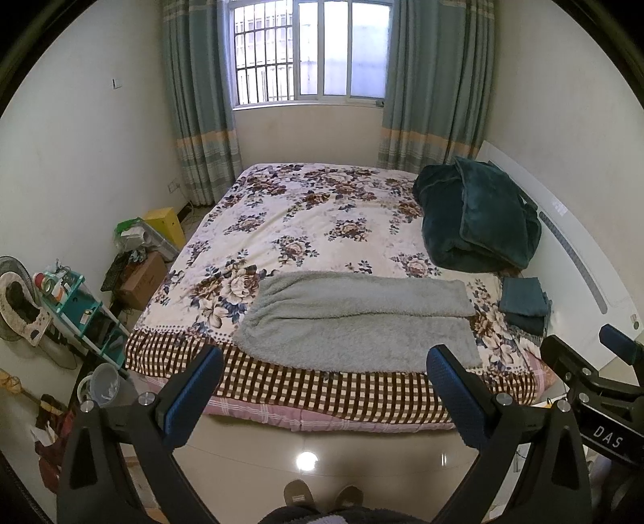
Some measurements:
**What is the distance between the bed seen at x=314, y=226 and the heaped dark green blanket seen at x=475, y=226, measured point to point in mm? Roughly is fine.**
779 mm.

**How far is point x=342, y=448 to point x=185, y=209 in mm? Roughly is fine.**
2472 mm.

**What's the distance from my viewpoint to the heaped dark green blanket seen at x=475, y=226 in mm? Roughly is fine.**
917 mm.

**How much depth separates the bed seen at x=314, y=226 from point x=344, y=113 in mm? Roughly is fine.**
460 mm.

